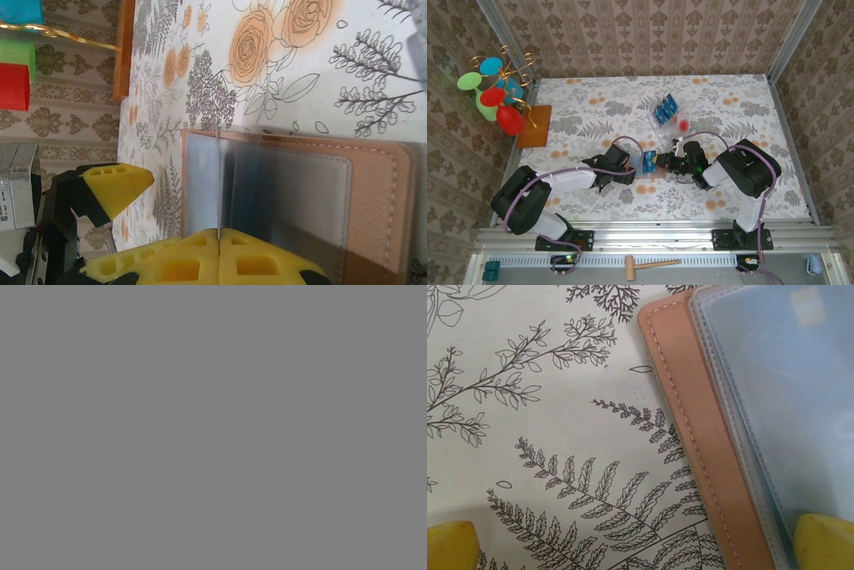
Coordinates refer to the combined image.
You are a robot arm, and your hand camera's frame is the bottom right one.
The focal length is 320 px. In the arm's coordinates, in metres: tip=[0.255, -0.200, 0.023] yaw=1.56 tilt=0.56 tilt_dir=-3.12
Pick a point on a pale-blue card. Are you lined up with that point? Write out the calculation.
Pale-blue card: pixel (811, 385)
Spot straight below the gripper: (636, 526)
Error right in the picture: about 0.057 m
Error up in the picture: about 0.044 m
Picture right, in the arm's axes = (cos(yaw), sin(yaw)) = (cos(1.56), sin(1.56)) = (0.011, 1.000)
Picture up, in the arm's axes = (-sin(yaw), cos(yaw)) = (-1.000, 0.011)
Move = error right * picture right + error up * picture up = 0.057 * (0.011, 1.000) + 0.044 * (-1.000, 0.011) = (-0.043, 0.057) m
New position = tip + move = (0.255, -0.200) + (-0.043, 0.057) = (0.212, -0.143) m
Length of the move = sqrt((-0.043)^2 + 0.057^2) = 0.071 m
Lined up (within 0.02 m)? 0.071 >= 0.02, so no
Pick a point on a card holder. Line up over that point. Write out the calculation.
Card holder: pixel (695, 465)
Spot straight below the gripper: (636, 526)
Error right in the picture: about 0.019 m
Error up in the picture: about 0.019 m
Picture right, in the arm's axes = (cos(yaw), sin(yaw)) = (cos(1.56), sin(1.56)) = (0.011, 1.000)
Picture up, in the arm's axes = (-sin(yaw), cos(yaw)) = (-1.000, 0.011)
Move = error right * picture right + error up * picture up = 0.019 * (0.011, 1.000) + 0.019 * (-1.000, 0.011) = (-0.019, 0.019) m
New position = tip + move = (0.255, -0.200) + (-0.019, 0.019) = (0.236, -0.181) m
Length of the move = sqrt((-0.019)^2 + 0.019^2) = 0.027 m
Lined up to begin with (within 0.02 m)? 0.027 >= 0.02, so no
